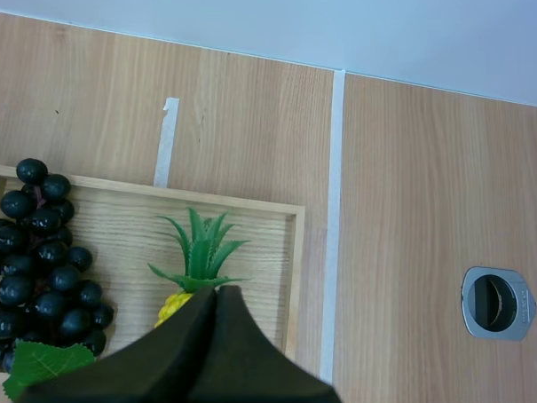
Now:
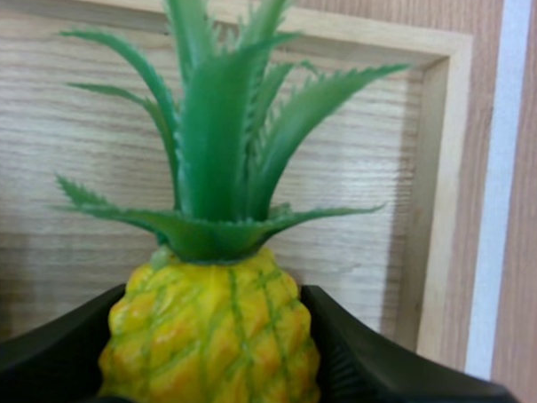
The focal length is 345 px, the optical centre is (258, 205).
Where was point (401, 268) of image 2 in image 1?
[284, 299]
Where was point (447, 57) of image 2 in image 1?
[295, 214]
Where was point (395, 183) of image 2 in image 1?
[281, 262]
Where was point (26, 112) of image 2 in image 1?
[130, 233]
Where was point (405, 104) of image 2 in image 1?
[284, 229]
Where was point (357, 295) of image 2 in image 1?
[265, 312]
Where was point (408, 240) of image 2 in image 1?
[287, 287]
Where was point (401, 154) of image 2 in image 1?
[283, 250]
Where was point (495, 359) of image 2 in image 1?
[335, 346]
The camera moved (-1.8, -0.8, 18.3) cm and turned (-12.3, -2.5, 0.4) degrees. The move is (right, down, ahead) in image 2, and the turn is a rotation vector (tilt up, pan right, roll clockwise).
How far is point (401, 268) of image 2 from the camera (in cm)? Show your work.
Same point in image 1: (284, 299)
Lens distortion: small
Without the rotation = (284, 299) rotated by (12.3, 2.5, -0.4) degrees = (298, 223)
Disparity in x = 298 - 401 = -103 px
Pixels from centre = 298 - 258 = 40 px
Depth = (focal length * move right - pixels from centre * move ahead) / disparity = (345 * (-1.8) - 40 * 18.3) / (-103) = (-621 - 732) / (-103) = -1353 / (-103) = 13.1 cm
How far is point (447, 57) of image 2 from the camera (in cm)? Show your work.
Same point in image 1: (295, 214)
Lens distortion: small
Without the rotation = (295, 214) rotated by (12.3, 2.5, -0.4) degrees = (311, 139)
Disparity in x = 311 - 447 = -136 px
Pixels from centre = 311 - 258 = 53 px
Depth = (focal length * move right - pixels from centre * move ahead) / disparity = (345 * (-1.8) - 53 * 18.3) / (-136) = (-621 - 969.9) / (-136) = -1590.9 / (-136) = 11.7 cm
